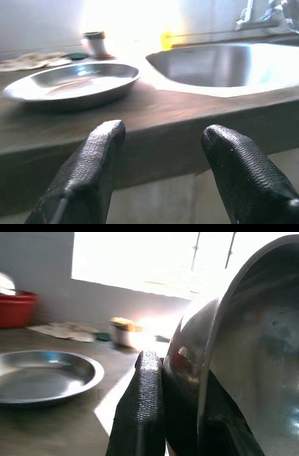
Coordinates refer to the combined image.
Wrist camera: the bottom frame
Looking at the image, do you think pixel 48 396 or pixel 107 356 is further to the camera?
pixel 107 356

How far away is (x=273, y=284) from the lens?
5.06 inches

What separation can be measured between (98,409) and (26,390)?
11.0cm

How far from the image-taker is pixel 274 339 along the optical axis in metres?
0.150

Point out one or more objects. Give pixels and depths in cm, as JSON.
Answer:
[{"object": "bowl", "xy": [247, 348], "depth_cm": 14.4}]

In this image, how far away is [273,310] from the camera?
0.143 meters

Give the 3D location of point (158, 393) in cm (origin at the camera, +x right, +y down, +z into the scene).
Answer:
(0.3, 1.7, 6.3)

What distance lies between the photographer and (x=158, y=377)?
7.0 centimetres

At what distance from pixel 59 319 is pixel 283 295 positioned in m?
0.832

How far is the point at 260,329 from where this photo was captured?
14.6 centimetres

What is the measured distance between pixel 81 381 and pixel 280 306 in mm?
301

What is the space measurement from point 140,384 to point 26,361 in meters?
0.349

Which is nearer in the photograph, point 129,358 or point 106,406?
point 106,406

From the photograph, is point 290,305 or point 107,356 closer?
point 290,305

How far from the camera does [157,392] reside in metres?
0.063

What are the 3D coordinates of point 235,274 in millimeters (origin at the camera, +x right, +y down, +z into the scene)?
(27, -22, 62)

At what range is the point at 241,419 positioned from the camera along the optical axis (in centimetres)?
6.0

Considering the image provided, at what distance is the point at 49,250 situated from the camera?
2.631ft
